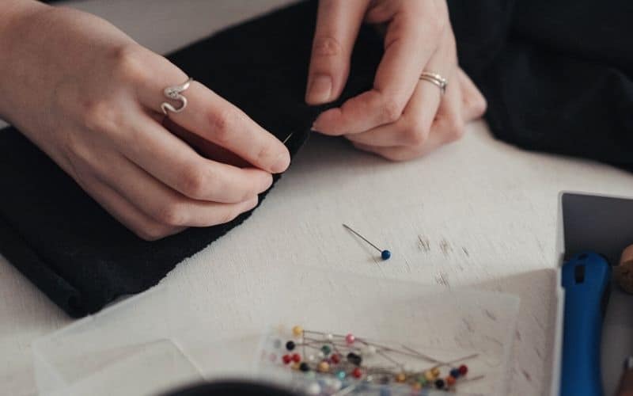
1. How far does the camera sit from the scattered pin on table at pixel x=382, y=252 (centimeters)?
about 49.9 cm
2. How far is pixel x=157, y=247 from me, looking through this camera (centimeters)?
about 48.5 cm
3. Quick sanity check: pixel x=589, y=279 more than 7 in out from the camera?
yes
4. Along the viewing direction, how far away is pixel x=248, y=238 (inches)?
about 20.0 in
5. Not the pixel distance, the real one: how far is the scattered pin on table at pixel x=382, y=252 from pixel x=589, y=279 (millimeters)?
about 100 mm
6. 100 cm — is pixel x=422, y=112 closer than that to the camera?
yes
